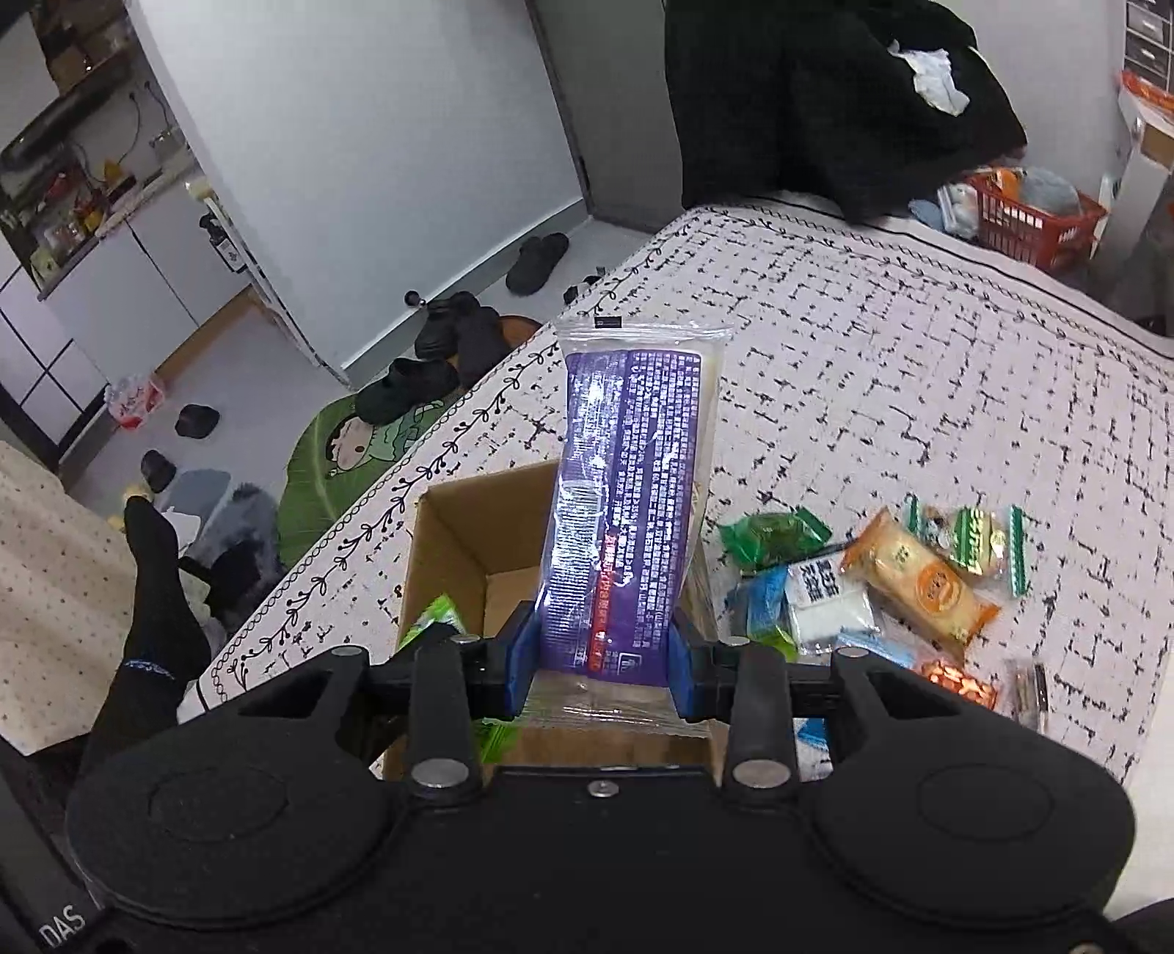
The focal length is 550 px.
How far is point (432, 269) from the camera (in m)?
1.334
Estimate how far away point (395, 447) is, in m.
1.145
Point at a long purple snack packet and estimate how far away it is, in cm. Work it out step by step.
Location: (617, 538)
Opposite edges: (601, 679), (637, 349)
Apparent size = √((637 − 601)² + (679 − 349)²) = 332 px
Real size ≈ 8.9 cm
Distance from the camera = focal length × real size ÷ apparent size = 550 × 8.9 ÷ 332 = 14.7 cm
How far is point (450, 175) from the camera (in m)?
1.223
